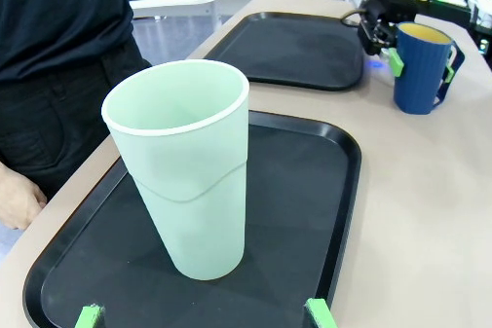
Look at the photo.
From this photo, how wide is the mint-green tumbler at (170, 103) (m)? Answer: That'd be about 0.073 m.
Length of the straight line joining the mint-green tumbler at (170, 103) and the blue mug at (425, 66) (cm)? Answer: It's about 34.9 cm.
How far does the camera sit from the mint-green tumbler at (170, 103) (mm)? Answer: It's 233 mm away.
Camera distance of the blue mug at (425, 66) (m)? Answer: That's 0.361 m.
